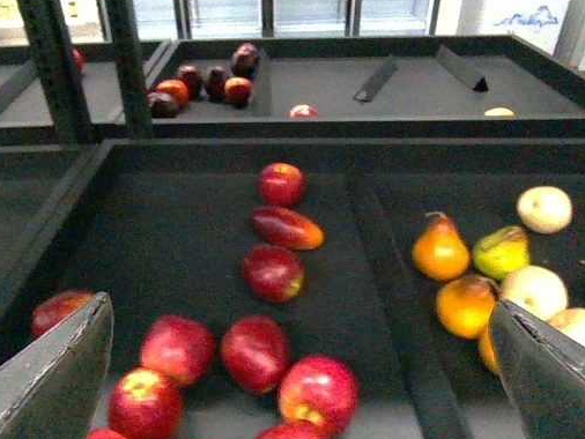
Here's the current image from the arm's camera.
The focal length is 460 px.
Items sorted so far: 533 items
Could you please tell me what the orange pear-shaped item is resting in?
A dark tray
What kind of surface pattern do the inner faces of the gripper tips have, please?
Fine ridges or ribbing
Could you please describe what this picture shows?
Several dark trays hold red, orange, yellow and pale fruit-like items, with the tips of a gripper at the lower left and right edges.
depth from camera for the spot at (345, 172)
Answer in cm. Answer in JSON.
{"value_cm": 96.4}
How far off is the spot at (280, 245) from whoever took this picture (cm)? Answer in JSON.
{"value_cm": 76.8}
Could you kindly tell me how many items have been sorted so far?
So far, 533 items have been sorted.
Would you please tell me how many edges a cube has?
A cube has 12 edges.
between the spot at (498, 318) and the spot at (115, 16) which is further from camera
Answer in JSON.
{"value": "spot at (115, 16)"}
Work out how far the red mango located at (286, 227) is from the camera's viewpoint. Answer in cm. Answer in JSON.
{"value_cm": 76.2}
